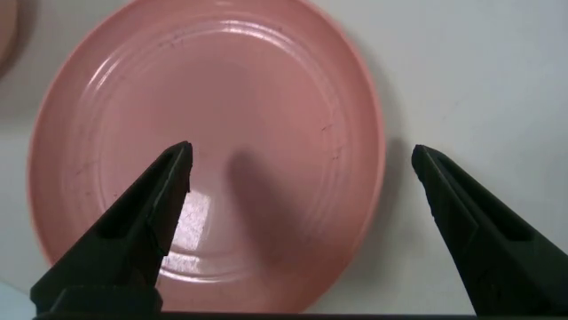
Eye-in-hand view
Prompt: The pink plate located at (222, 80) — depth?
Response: About 18.3 cm from the camera.

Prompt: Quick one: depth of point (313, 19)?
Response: Somewhere near 16.7 cm.

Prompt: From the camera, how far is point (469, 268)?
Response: 8.6 cm, roughly.

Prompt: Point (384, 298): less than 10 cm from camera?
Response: no

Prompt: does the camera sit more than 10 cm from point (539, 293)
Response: no

